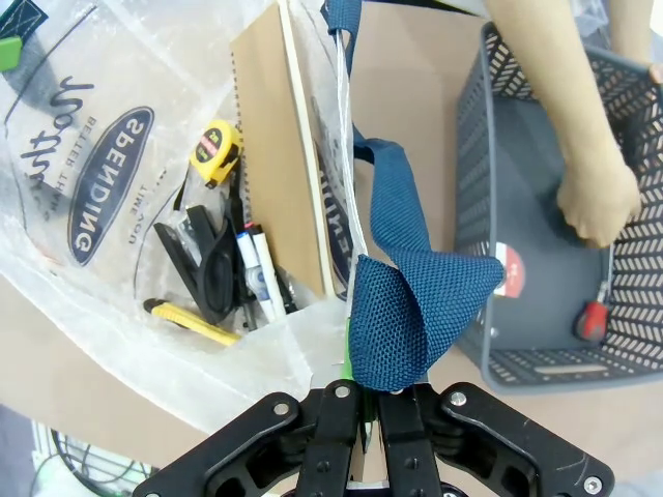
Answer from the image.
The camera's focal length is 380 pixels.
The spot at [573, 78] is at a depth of 9.0 in.
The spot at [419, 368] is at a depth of 4.3 in.
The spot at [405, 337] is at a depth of 4.4 in.
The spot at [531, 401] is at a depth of 13.6 in.
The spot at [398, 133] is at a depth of 15.1 in.
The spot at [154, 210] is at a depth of 13.4 in.
